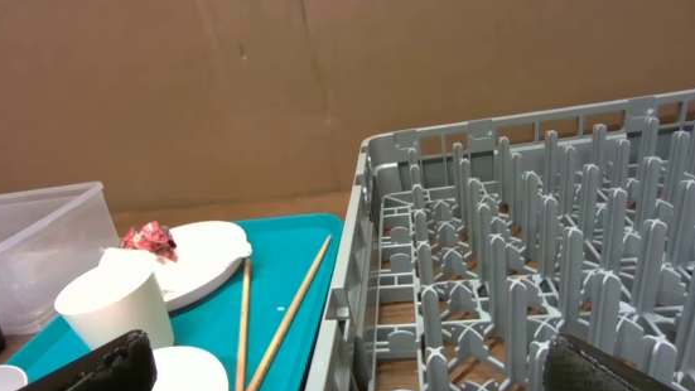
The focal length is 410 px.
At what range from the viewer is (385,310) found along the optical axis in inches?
14.74

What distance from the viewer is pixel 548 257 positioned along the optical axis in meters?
0.349

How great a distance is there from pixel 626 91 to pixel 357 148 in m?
0.360

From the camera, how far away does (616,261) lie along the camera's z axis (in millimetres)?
336

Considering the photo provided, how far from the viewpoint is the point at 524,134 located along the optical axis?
1.702ft

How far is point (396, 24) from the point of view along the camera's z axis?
0.533 meters

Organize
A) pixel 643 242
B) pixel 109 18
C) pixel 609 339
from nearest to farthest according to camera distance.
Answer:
pixel 609 339 < pixel 643 242 < pixel 109 18

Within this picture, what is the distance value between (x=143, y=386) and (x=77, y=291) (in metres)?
0.313

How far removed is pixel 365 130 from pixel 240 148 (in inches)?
7.94

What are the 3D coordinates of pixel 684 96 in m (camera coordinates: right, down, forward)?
(0.387, -0.114, 0.468)

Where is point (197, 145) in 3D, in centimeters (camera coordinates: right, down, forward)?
(-24.2, -8.0, 66.0)

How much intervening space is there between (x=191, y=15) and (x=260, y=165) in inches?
9.19

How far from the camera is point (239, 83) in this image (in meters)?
0.602

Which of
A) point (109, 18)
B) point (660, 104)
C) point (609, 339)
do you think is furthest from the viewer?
point (109, 18)

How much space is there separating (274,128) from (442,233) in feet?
1.045

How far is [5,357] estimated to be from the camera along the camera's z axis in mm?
417

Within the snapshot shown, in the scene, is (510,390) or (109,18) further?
(109,18)

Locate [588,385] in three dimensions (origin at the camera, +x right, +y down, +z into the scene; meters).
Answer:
(0.046, 0.037, 0.078)

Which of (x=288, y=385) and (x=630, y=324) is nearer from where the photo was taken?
(x=630, y=324)

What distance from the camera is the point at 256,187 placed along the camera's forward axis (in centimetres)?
67.4

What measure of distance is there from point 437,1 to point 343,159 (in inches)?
9.79

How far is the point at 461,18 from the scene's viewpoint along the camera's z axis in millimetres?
518

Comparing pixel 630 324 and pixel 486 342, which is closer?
pixel 630 324
